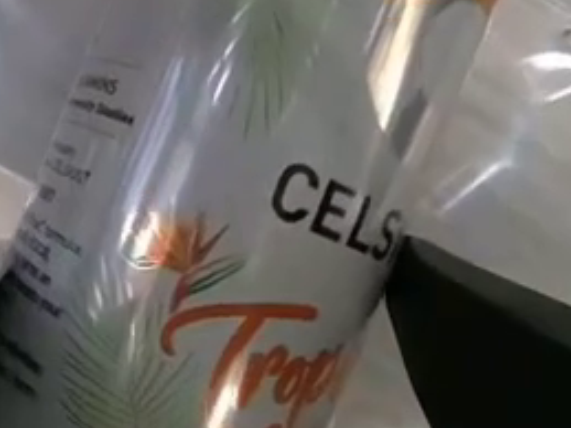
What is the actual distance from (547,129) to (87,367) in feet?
0.311

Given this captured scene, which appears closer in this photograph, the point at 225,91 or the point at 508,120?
the point at 225,91

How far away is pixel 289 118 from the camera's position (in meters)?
0.085

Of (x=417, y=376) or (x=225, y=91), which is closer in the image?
(x=225, y=91)

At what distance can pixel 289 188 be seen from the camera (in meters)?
0.086

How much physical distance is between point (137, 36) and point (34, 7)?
46mm

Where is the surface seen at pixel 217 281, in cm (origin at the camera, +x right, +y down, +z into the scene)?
(-0.8, 0.8, 8.4)

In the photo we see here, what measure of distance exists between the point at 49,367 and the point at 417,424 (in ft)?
0.254

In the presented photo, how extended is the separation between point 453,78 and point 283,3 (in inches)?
1.04

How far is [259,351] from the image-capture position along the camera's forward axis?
0.088 m

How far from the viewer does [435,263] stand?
0.334 ft

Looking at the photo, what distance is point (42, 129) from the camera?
123 mm

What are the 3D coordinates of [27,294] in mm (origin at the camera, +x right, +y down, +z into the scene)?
(-32, 10, 86)

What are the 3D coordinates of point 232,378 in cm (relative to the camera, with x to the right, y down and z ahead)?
(-0.7, 1.9, 8.7)

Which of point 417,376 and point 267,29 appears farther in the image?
point 417,376

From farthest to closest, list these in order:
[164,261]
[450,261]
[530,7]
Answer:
[530,7], [450,261], [164,261]

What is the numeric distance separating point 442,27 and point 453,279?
3.1cm

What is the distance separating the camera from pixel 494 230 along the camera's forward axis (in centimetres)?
13.8

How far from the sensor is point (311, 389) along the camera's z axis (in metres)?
0.095

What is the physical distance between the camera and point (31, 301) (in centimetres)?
8.6

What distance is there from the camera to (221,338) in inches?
3.36

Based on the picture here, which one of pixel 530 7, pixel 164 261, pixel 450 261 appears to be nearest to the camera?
pixel 164 261
